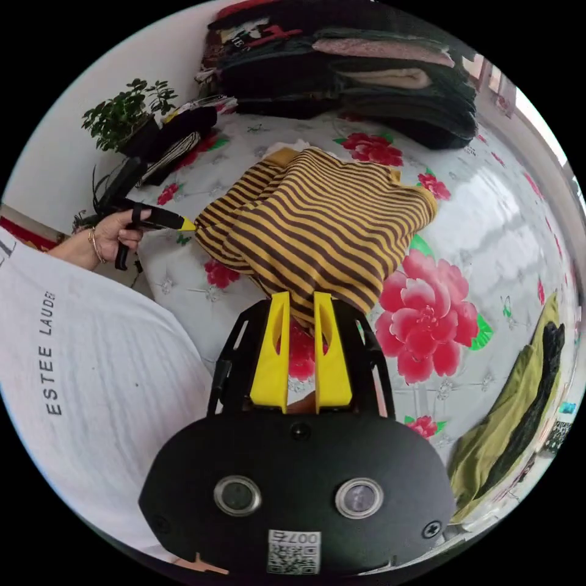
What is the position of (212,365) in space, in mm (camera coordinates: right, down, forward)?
(-142, 120, 265)

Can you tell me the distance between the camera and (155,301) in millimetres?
308

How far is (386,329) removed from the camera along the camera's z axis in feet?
0.782

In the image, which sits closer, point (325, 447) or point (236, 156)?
point (325, 447)

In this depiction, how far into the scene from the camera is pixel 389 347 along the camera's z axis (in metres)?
0.232

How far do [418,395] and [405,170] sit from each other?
47.2 cm

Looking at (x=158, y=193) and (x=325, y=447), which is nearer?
(x=325, y=447)

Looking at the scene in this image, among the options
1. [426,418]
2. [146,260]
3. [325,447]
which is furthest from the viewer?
[146,260]

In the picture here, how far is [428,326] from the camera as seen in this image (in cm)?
22.7

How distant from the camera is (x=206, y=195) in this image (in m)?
0.353

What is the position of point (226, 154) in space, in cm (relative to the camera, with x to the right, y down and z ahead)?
(-19.8, -41.8, 37.5)

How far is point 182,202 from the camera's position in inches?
14.34

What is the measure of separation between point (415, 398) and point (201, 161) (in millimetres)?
789

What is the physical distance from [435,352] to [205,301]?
413mm

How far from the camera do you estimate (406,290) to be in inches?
9.60

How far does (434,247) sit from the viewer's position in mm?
247

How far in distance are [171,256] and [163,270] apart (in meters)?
0.037
